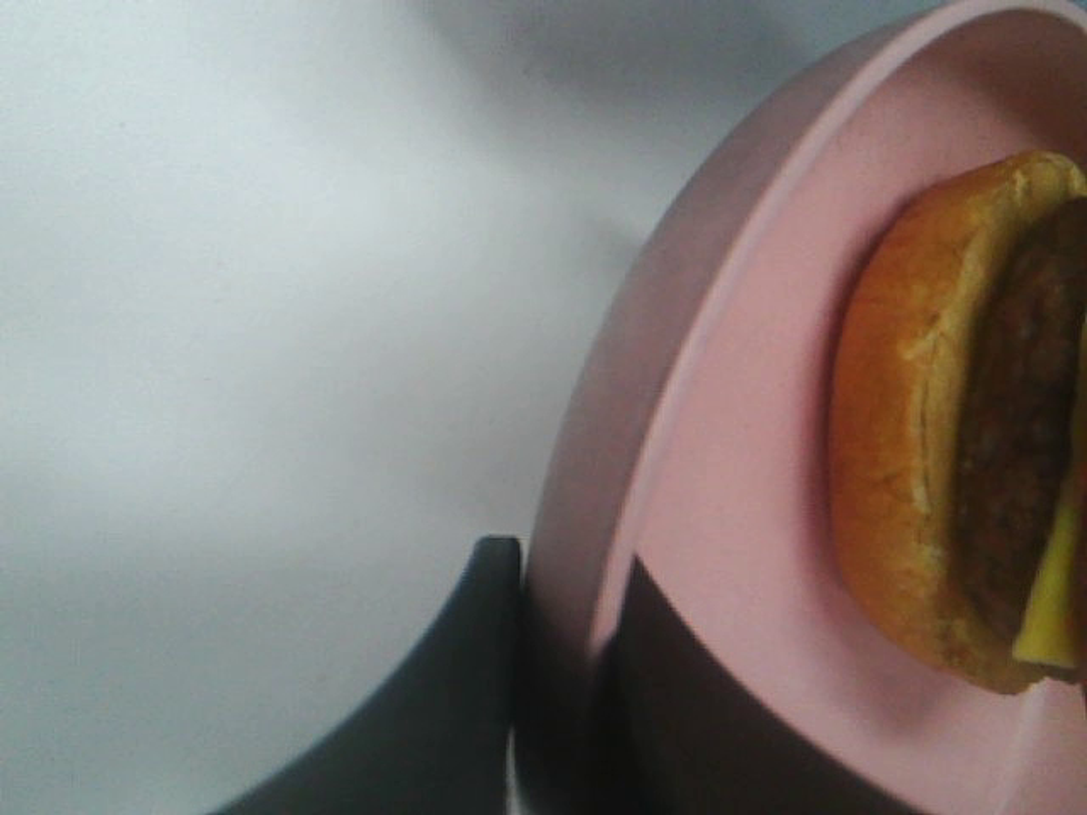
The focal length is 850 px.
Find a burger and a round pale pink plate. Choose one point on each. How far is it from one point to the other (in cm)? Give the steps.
Burger: pixel (957, 457), depth ≈ 14.4 cm
Round pale pink plate: pixel (889, 109), depth ≈ 14.3 cm
Offset across the image ≈ 5.9 cm
Depth offset = 14.4 - 14.3 = 0.1 cm
Distance = √(offset across the image² + depth offset²) = √(5.9² + 0.1²) = 5.9 cm
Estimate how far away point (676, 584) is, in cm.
13.5
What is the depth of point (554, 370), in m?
0.284
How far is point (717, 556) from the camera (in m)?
0.142
